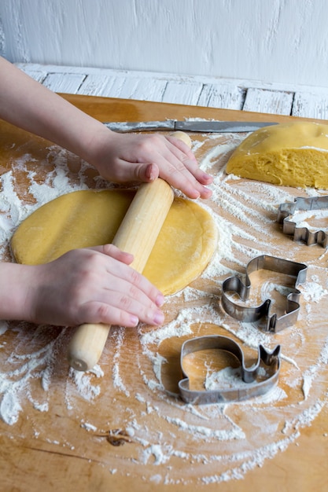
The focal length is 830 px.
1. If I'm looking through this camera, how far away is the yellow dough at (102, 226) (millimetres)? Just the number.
995
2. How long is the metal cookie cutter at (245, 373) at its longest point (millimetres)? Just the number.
97
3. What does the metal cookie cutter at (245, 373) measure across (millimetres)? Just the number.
63
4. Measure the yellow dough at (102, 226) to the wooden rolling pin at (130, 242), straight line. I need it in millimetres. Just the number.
87
